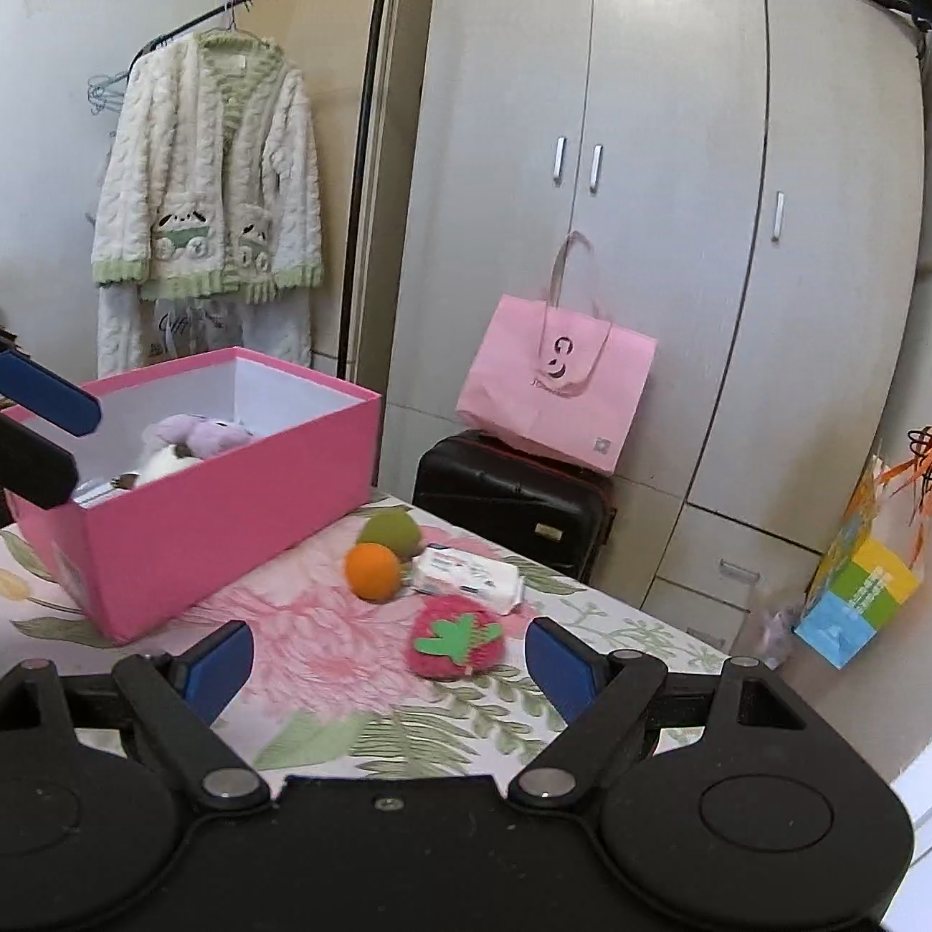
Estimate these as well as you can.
[request] Judging by the image, how wide do you think the strawberry plush located at (455,639) is? In mm, please. Tell me briefly.
[reply] The strawberry plush located at (455,639): about 63 millimetres.
[request] Which is the more distant of the wipes pack located at (469,574) and the pink box located at (208,531)? Answer in a sentence.
[reply] The wipes pack is further.
[request] Who's farther from the camera here, the green fruit located at (391,531) or the knitted cardigan located at (208,208)? Answer in a sentence.
[reply] The knitted cardigan is the more distant one.
